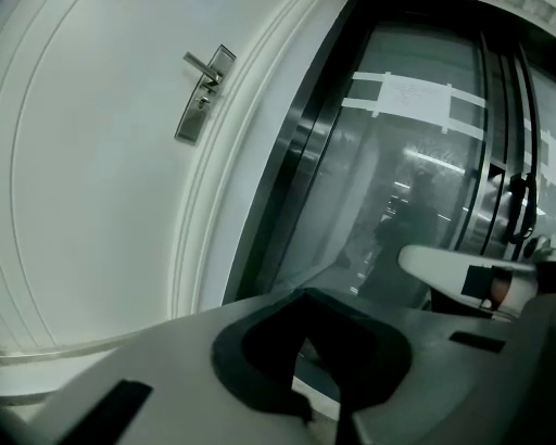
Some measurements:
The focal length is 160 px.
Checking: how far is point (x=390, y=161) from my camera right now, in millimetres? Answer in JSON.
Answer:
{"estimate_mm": 526}
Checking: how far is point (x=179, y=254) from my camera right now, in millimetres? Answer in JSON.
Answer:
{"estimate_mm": 584}
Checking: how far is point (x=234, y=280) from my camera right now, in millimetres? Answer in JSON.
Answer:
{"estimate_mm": 815}
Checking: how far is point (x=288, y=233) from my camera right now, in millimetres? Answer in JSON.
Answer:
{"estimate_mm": 787}
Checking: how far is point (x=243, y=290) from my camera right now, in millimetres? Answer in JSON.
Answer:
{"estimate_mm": 848}
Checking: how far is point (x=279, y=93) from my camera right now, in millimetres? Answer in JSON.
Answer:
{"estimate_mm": 569}
